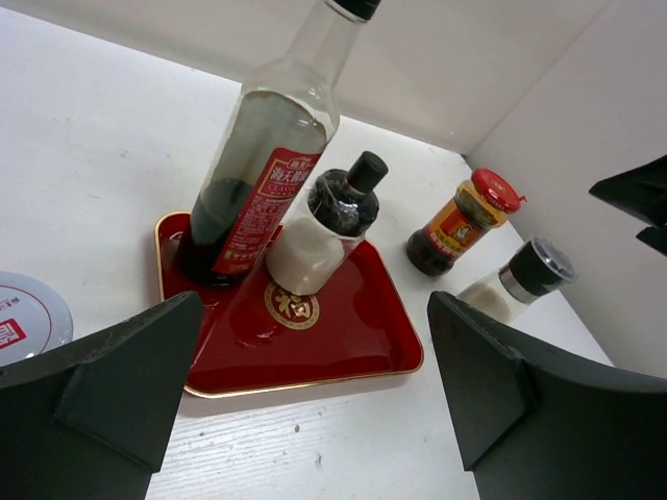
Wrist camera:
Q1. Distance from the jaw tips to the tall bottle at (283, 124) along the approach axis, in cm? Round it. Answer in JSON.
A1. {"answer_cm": 13}

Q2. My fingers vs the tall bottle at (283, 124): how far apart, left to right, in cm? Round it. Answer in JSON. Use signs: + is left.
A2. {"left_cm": 2}

